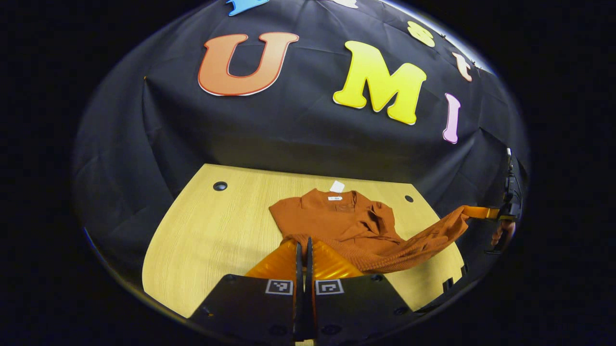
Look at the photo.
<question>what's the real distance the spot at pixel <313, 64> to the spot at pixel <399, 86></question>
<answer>About 332 mm, straight-line.</answer>
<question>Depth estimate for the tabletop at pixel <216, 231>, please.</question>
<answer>343 mm, roughly.</answer>
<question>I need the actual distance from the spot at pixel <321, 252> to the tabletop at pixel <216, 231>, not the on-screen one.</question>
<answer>About 359 mm, straight-line.</answer>
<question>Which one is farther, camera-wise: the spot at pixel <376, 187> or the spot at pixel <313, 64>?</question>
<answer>The spot at pixel <376, 187> is further.</answer>
